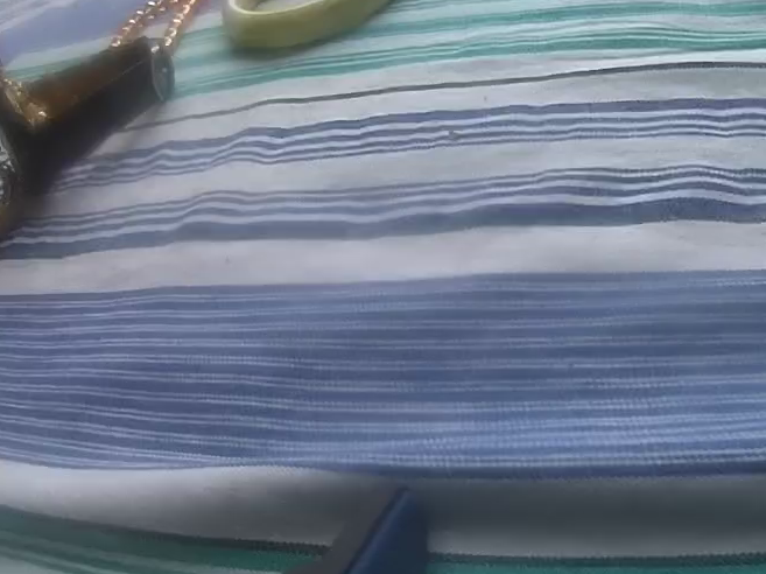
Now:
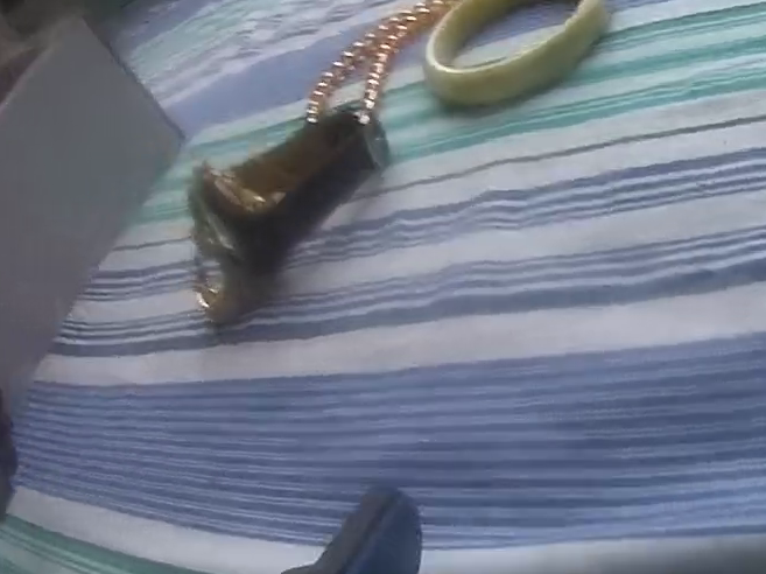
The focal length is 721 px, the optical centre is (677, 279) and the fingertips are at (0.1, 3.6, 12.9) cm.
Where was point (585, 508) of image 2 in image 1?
[278, 439]
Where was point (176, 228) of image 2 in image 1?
out of view
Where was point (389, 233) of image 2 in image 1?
[154, 162]
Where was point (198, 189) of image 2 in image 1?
out of view
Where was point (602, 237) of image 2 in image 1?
[347, 176]
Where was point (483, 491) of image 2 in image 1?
[184, 415]
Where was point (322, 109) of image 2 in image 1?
[125, 42]
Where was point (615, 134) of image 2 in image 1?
[384, 84]
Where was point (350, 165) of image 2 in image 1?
[132, 91]
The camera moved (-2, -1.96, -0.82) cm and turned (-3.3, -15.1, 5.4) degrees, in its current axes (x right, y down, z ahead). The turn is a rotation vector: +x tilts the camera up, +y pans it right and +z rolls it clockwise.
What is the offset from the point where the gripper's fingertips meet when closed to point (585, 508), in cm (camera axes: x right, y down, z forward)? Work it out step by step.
Same point in image 1: (278, 439)
Lens distortion: too large to triangulate
Depth ≈ 14.7 cm
Right of the camera ≈ -2.0 cm
Down from the camera ≈ 4.9 cm
Offset = (right, down, depth) − fingertips = (-2.0, 4.9, 14.7) − (0.1, 3.6, 12.9) = (-2.1, 1.3, 1.8) cm
Between the fingers? maybe
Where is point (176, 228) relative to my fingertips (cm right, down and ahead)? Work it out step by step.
Same point in image 1: out of view, so can't triangulate
Depth ≈ 26.5 cm
Right of the camera ≈ -22.5 cm
Down from the camera ≈ -2.3 cm
Offset = (right, down, depth) − fingertips = (-22.5, -2.3, 26.5) − (0.1, 3.6, 12.9) = (-22.6, -5.9, 13.6) cm
Between the fingers? no
